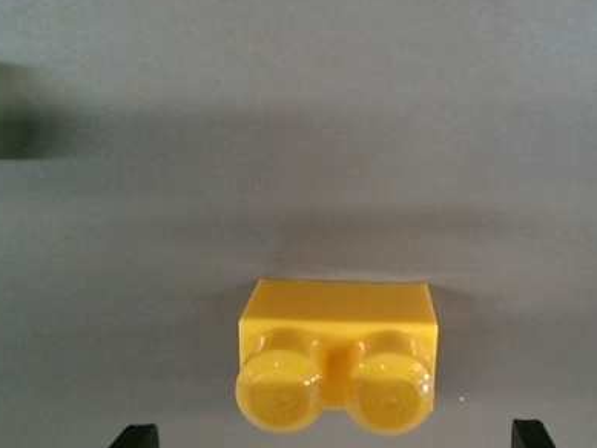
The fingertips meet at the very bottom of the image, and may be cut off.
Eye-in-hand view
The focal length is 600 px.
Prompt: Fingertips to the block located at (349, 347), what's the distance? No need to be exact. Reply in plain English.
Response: The block located at (349, 347) lies roughly 3 cm from the fingertips.

